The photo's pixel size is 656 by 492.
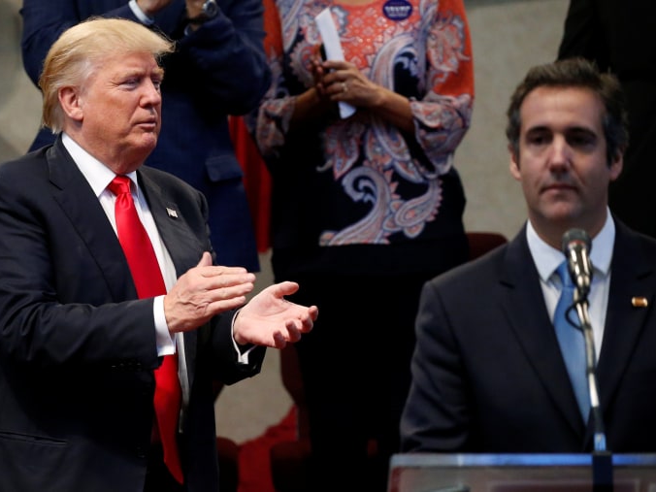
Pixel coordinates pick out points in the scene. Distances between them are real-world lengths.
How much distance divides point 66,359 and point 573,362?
3.64 ft

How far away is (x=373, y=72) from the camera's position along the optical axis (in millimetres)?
7672

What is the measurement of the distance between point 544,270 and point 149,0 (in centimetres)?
139

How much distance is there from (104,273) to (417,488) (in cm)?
168

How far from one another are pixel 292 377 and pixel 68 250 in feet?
13.7

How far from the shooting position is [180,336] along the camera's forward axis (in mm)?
5694

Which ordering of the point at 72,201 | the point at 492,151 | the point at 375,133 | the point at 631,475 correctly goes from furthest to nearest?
the point at 492,151 > the point at 375,133 > the point at 72,201 > the point at 631,475

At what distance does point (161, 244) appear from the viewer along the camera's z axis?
5835mm

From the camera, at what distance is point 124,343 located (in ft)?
17.1

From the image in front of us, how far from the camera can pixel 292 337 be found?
5.18 metres

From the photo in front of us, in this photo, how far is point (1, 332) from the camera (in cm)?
529

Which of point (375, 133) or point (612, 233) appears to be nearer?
point (612, 233)

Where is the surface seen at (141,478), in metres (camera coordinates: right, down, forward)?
(-0.37, 0.46, 5.38)

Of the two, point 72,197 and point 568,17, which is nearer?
point 72,197

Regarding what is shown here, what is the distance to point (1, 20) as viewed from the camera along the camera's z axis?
33.9 feet

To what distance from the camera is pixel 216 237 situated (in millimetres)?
7128

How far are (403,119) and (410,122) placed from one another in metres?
0.03

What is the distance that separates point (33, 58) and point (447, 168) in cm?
136

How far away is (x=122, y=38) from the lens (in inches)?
229

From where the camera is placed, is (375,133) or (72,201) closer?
(72,201)

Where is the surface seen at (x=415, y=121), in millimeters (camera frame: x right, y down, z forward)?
(243, -344, 7599)

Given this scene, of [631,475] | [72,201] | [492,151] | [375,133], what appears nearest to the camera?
[631,475]

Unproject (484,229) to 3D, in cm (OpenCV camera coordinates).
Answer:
(63, -7, 1098)
